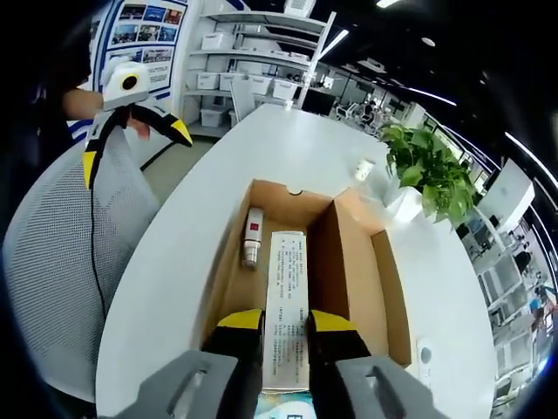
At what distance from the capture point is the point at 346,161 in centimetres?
73.3

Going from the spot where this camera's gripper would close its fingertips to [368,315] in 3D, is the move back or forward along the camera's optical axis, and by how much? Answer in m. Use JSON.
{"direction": "forward", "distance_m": 0.101}

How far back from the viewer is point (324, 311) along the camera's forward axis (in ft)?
0.78

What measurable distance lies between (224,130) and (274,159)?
6.619 ft

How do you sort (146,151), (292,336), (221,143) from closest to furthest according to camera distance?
1. (292,336)
2. (221,143)
3. (146,151)

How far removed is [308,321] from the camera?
101 millimetres

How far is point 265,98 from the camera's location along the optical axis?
1662 millimetres

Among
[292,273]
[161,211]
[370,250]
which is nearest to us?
[292,273]

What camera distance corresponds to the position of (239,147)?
0.57 m

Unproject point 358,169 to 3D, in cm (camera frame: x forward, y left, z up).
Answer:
(62.1, -26.3, 20.6)

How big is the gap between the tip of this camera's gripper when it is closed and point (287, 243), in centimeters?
4.5

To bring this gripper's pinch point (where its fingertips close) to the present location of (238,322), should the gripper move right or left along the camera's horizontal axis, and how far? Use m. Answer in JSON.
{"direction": "left", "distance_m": 0.038}

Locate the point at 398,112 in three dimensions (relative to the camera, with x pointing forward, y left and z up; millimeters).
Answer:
(4499, -3770, 3836)

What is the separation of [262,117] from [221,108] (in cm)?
166.5

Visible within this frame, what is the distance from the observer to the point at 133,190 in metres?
0.25

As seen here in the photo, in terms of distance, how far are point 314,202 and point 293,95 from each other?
204.2 centimetres

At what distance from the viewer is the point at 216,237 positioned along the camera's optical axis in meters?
0.32

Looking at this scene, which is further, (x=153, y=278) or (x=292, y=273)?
(x=153, y=278)

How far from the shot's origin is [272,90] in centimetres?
177.0

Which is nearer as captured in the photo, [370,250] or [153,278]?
[153,278]

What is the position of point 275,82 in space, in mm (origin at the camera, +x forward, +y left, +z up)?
(1626, 128, 1627)

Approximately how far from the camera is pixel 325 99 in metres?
2.15

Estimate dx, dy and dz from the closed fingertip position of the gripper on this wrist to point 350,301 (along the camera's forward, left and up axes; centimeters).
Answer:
(7.4, -6.6, -3.7)

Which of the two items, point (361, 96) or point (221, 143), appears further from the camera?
point (361, 96)

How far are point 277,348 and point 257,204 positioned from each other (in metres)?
0.29

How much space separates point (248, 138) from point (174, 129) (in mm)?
450

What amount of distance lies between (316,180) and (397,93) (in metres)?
6.51
